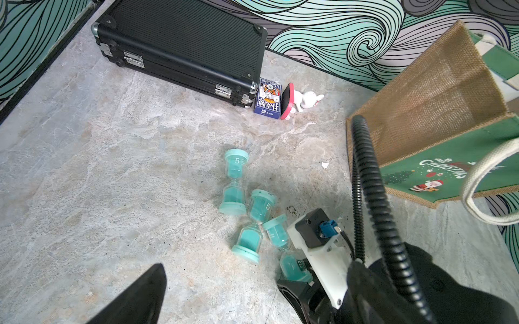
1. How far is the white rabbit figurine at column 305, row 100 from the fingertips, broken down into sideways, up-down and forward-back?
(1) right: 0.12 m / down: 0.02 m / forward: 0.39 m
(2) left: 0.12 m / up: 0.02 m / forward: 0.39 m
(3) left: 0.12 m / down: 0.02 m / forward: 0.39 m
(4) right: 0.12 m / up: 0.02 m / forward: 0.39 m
(4) right: 0.12 m / up: 0.02 m / forward: 0.39 m
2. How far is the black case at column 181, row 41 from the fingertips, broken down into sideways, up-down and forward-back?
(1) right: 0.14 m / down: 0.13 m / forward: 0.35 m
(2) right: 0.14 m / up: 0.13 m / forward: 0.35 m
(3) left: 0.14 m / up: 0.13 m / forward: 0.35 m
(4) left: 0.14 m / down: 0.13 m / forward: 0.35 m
(3) left: 0.14 m / up: 0.13 m / forward: 0.35 m
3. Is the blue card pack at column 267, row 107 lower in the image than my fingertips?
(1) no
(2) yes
(1) no
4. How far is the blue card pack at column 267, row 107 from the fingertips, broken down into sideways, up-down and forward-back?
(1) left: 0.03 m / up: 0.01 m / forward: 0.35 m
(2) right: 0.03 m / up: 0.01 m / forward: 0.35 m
(2) right: 0.03 m / up: 0.01 m / forward: 0.35 m
